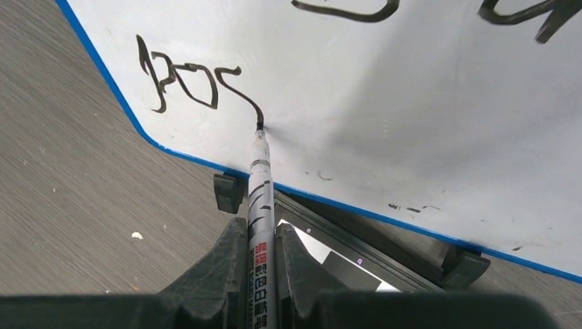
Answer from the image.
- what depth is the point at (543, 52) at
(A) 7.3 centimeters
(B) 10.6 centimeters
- (B) 10.6 centimeters
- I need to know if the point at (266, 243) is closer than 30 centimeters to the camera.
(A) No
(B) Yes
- (B) Yes
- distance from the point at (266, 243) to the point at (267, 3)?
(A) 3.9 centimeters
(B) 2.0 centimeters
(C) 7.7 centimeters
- (C) 7.7 centimeters
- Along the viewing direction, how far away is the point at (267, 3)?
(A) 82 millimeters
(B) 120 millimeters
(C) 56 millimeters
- (B) 120 millimeters
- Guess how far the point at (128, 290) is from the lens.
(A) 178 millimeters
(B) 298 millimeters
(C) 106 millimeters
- (B) 298 millimeters
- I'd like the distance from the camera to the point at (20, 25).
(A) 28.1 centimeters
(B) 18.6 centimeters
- (A) 28.1 centimeters
